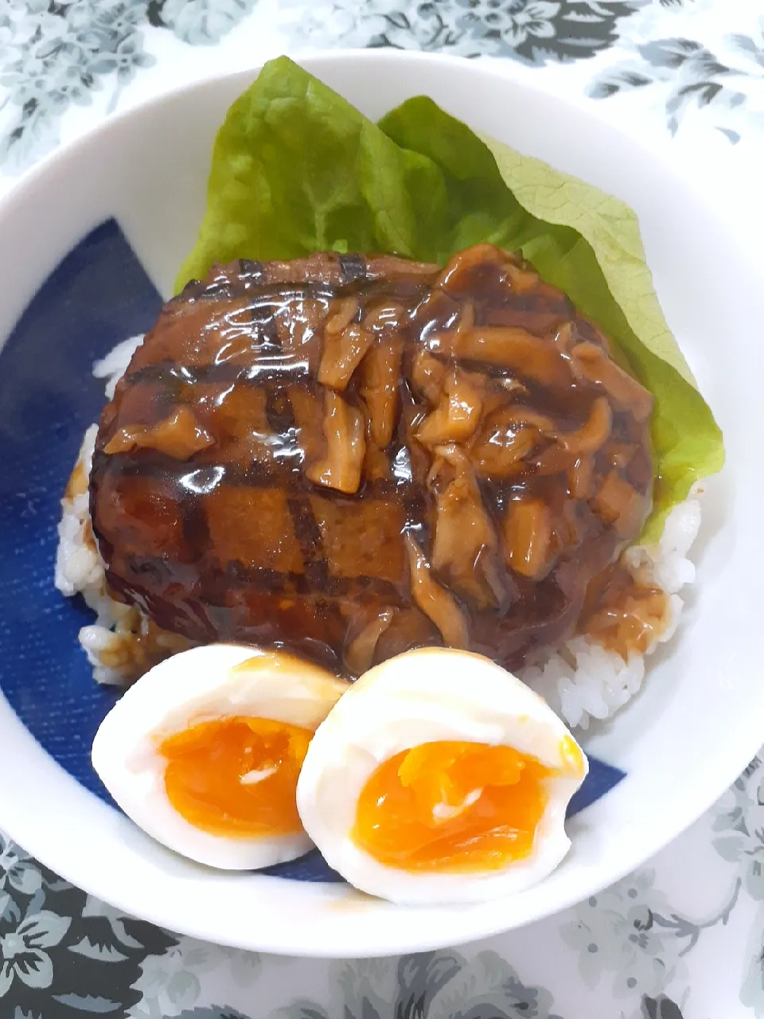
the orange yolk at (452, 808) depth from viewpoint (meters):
0.227
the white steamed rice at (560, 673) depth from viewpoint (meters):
0.269
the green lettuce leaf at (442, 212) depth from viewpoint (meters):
0.286
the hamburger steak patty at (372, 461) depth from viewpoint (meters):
0.239
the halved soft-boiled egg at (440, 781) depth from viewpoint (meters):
0.227
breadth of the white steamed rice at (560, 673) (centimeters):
12.3
